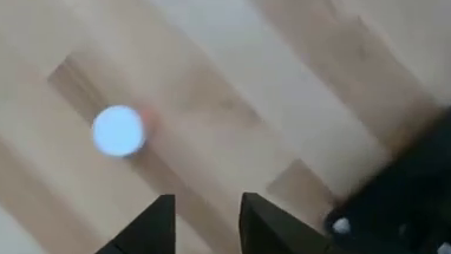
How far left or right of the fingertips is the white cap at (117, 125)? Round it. 0.04m left
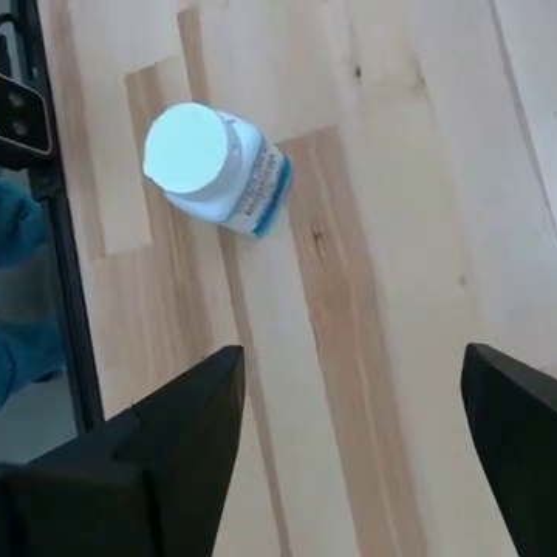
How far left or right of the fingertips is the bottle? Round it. 0.05m left
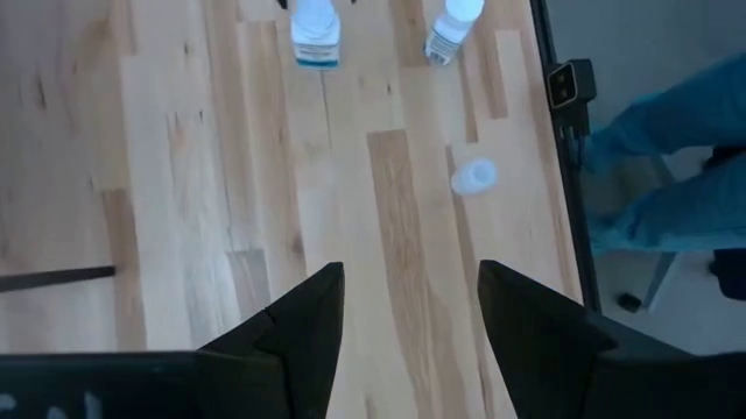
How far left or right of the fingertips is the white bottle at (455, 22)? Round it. 0.07m right
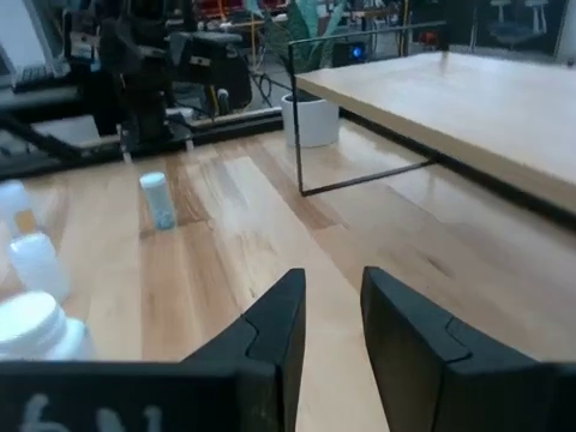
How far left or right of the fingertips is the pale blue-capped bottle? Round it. 0.17m left
